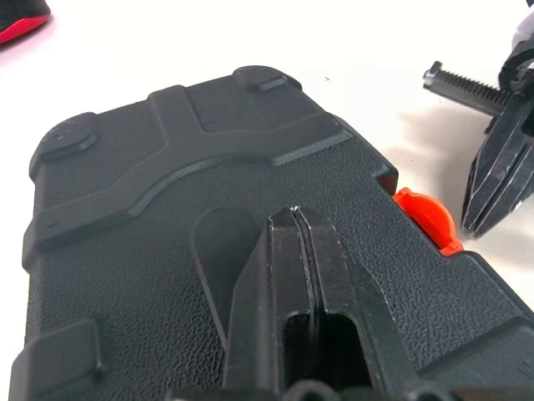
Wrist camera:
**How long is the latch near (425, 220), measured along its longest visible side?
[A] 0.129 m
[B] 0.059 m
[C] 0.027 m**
C

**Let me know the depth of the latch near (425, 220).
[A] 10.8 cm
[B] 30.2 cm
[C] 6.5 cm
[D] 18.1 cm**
A

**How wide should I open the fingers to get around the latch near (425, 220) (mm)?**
10 mm

